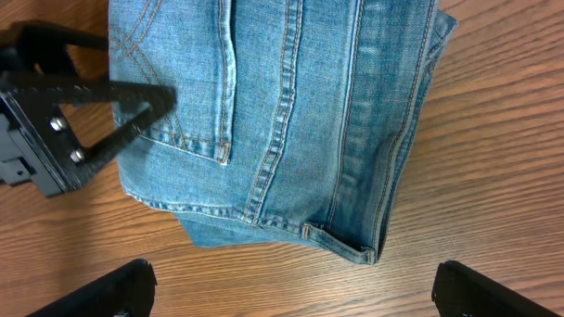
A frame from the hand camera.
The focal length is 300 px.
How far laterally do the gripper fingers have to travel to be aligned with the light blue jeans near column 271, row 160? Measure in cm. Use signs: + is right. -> -1.8
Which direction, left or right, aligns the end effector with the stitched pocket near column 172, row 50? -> left
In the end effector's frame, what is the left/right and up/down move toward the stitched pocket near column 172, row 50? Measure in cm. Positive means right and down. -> -7.9, -5.9
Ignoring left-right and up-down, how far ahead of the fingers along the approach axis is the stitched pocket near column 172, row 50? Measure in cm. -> 13.3
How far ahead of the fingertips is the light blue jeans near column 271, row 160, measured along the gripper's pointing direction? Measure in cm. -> 13.3
